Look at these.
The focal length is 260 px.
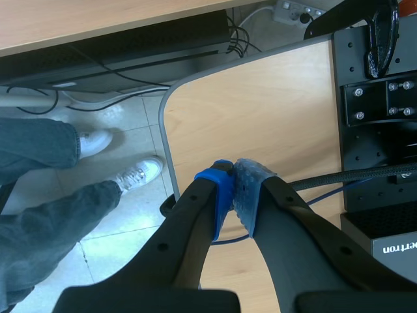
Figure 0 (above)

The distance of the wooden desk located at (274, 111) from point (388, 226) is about 20.7 cm.
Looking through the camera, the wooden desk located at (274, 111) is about 34.4 cm away.
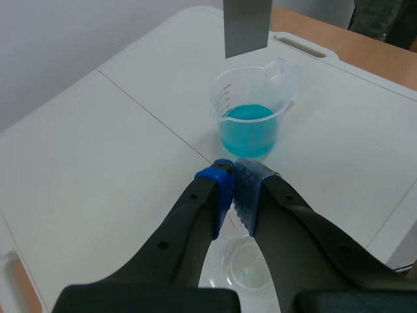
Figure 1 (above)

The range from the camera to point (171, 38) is 52.8 cm.
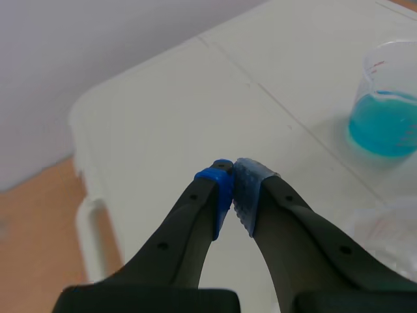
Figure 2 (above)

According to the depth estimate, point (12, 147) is 59.5 cm from the camera.
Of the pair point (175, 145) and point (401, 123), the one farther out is point (175, 145).
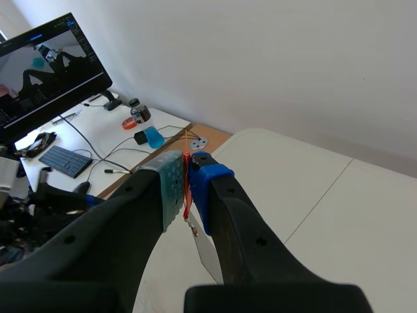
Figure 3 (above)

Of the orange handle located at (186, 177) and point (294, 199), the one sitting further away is point (294, 199).
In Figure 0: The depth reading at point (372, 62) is 31.9 cm.
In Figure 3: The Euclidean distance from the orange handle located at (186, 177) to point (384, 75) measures 51.9 cm.
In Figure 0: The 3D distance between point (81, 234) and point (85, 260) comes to 44.2 cm.
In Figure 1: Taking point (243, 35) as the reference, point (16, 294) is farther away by 10.8 cm.
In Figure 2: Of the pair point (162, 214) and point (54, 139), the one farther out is point (54, 139).
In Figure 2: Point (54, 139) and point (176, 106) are 40.8 cm apart.
